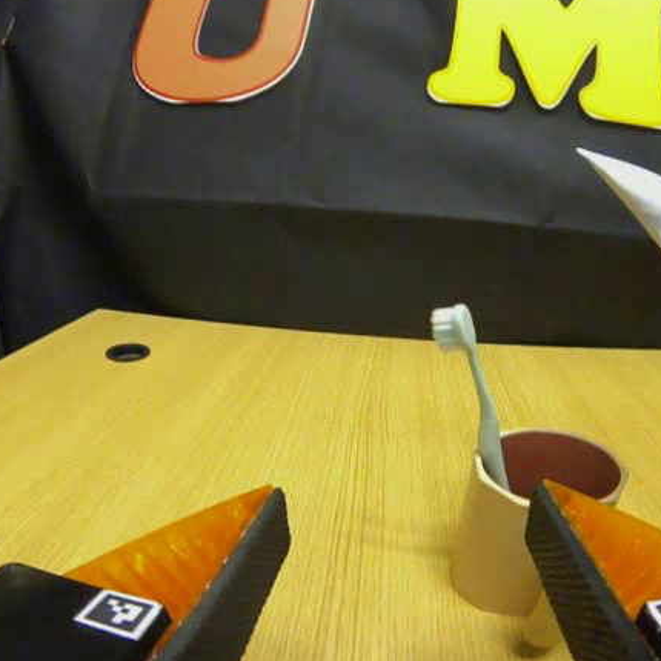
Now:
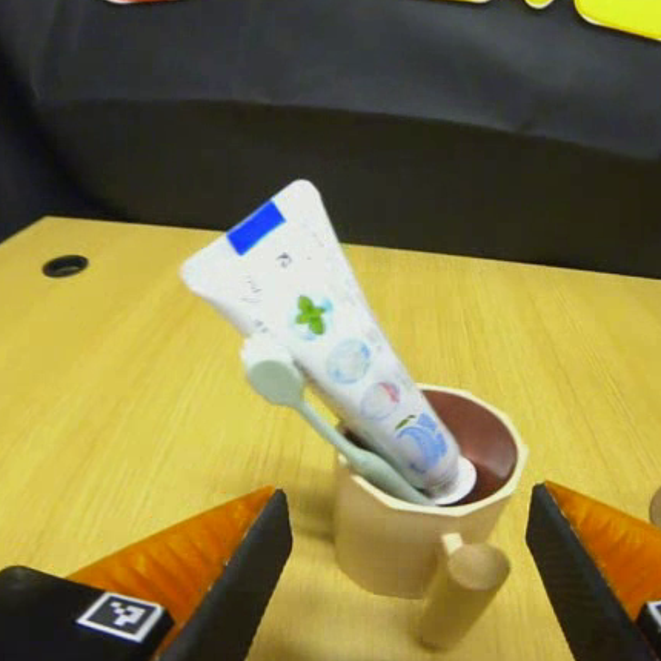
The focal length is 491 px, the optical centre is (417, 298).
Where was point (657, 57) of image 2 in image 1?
[653, 144]
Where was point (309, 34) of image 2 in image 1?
[350, 141]
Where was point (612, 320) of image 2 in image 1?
[638, 385]
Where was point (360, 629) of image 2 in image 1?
[471, 642]
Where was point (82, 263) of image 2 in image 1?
[143, 351]
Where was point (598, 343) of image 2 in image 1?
[629, 404]
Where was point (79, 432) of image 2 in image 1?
[173, 493]
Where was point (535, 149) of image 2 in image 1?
[555, 239]
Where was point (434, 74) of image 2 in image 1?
[462, 176]
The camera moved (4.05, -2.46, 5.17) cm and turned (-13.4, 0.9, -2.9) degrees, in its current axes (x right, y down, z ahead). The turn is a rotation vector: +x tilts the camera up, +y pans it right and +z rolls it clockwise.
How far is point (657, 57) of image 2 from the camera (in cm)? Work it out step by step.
In image 1: (653, 144)
Lens distortion: too large to triangulate
Depth by eye ≈ 46.1 cm
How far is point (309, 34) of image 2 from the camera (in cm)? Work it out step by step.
In image 1: (350, 141)
Lens distortion: too large to triangulate
Depth by eye ≈ 45.5 cm
